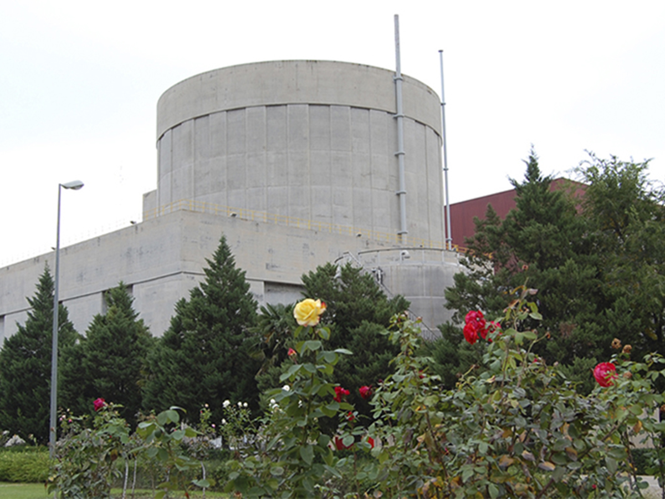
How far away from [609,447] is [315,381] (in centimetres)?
207

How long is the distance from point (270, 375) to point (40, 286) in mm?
19617

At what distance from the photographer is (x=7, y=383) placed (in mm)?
36375

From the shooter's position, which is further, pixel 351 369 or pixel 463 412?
pixel 351 369

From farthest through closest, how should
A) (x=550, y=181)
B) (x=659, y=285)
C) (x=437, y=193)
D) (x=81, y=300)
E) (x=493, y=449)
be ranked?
(x=437, y=193)
(x=81, y=300)
(x=550, y=181)
(x=659, y=285)
(x=493, y=449)

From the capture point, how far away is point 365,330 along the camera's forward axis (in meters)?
27.2

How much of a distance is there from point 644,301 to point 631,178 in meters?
6.31

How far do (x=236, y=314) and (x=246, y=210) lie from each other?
723 inches

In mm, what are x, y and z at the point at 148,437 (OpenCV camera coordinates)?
(-1189, 1214, 4871)

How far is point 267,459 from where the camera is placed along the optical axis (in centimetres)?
531

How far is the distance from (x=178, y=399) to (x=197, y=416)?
1.57 meters

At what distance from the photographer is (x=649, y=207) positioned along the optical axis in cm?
2841

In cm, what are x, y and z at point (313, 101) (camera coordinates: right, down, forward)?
(-127, -981, 5000)

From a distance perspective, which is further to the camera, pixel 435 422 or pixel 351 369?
pixel 351 369

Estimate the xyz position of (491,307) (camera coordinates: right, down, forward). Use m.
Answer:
(5.54, 2.01, 26.16)

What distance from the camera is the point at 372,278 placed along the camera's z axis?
31422mm

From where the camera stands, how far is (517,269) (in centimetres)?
2719

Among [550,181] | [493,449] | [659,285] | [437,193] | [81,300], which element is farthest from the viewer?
[437,193]

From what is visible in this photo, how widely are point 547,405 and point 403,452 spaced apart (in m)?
1.13

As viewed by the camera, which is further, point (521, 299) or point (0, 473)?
point (0, 473)

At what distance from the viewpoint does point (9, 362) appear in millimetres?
37219

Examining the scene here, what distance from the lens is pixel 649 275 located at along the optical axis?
2511cm

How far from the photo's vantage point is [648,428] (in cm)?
563
